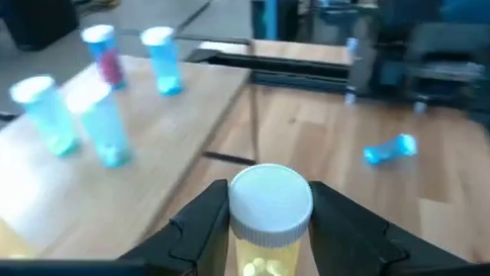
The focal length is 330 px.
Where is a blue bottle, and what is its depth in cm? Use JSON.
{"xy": [399, 147], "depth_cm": 43.0}
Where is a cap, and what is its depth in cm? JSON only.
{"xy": [98, 32], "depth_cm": 31.3}
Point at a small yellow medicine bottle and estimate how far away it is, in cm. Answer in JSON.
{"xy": [269, 193], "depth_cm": 9.6}
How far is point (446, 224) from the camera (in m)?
0.355
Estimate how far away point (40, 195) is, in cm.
23.9
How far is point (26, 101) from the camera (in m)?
0.235
